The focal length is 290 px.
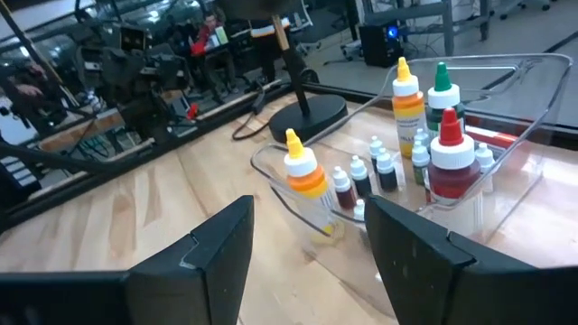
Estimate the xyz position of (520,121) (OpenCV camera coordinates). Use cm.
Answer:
(26.6, -4.4, 33.1)

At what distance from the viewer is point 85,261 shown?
410 mm

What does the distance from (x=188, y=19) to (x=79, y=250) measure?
407.4 cm

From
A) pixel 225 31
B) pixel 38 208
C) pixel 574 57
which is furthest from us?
pixel 225 31

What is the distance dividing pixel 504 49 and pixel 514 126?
124.39 inches

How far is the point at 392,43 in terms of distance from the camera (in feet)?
11.07

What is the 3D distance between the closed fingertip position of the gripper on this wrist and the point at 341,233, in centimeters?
20.4

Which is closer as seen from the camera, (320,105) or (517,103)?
(517,103)

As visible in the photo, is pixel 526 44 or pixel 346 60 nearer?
pixel 526 44

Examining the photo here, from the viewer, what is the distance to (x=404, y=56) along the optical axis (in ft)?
11.41

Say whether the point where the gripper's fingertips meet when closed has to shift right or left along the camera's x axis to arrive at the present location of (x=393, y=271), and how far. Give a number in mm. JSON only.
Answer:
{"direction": "right", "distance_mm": 20}

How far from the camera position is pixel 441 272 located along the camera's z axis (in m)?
0.06

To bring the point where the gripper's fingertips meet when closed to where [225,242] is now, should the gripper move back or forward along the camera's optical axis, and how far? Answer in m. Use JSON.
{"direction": "back", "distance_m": 0.037}

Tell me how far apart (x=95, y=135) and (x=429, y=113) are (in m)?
1.72

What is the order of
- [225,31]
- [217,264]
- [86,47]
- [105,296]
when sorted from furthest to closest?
1. [225,31]
2. [86,47]
3. [217,264]
4. [105,296]

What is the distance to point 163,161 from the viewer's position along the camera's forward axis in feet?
2.17

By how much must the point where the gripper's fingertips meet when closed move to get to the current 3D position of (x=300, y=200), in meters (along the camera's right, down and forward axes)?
(0.001, 0.019, 0.162)

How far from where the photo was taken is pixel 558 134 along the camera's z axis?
1.007ft

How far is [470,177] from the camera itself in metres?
0.21

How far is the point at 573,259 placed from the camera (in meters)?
0.21

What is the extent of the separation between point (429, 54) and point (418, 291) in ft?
12.28

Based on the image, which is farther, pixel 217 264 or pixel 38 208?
pixel 38 208

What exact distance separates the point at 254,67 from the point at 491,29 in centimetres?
321.4

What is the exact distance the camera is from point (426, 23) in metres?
3.32

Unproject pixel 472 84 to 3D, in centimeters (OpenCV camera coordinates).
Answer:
(20.7, -8.5, 32.5)

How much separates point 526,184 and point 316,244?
210 mm

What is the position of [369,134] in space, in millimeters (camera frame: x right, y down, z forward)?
(128, -40, 459)
